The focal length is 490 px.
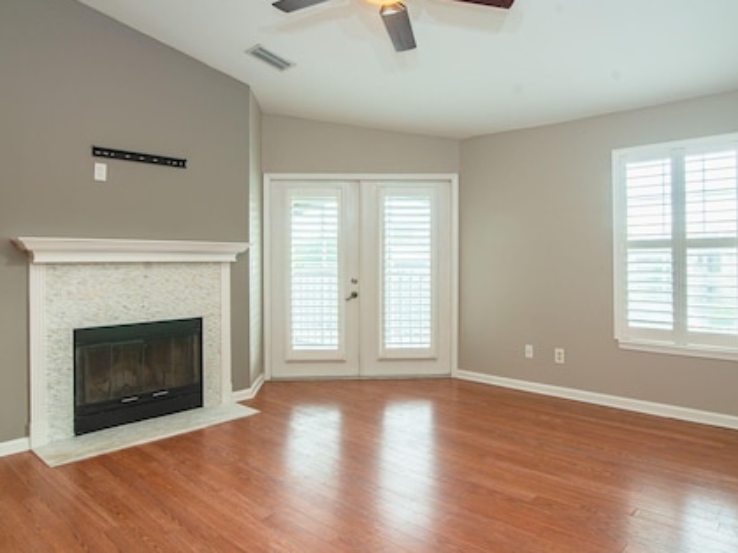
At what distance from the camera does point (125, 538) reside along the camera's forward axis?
2.40 m

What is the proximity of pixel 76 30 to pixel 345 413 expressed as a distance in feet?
11.5

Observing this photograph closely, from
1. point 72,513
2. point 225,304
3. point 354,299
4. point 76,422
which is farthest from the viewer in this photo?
point 354,299

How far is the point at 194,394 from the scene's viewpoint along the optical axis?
14.1 ft

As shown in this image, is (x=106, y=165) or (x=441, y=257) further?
(x=441, y=257)

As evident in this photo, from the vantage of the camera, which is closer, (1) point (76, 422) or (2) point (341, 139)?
(1) point (76, 422)

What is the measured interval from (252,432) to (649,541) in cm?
261

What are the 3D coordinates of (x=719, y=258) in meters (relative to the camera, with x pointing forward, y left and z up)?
(3.72, -2.72, 0.14)

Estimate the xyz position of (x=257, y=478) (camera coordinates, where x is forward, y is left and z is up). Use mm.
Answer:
(2992, 650, -1182)

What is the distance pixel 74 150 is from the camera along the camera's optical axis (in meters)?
3.57

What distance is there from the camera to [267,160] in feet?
17.1

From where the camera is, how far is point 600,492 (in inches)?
109

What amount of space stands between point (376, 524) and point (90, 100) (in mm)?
3436

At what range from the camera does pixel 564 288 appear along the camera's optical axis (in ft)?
15.1

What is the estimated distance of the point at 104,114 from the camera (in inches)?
146

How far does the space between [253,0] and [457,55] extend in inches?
55.5

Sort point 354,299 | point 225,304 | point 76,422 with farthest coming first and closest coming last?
point 354,299 → point 225,304 → point 76,422

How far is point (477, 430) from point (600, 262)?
190 cm

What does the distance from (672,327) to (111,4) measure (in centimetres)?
494

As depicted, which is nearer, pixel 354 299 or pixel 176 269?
pixel 176 269

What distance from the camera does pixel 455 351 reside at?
5.41 metres

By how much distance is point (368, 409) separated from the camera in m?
4.28

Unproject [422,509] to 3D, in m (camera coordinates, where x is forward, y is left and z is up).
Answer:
(2.61, -0.28, -1.20)
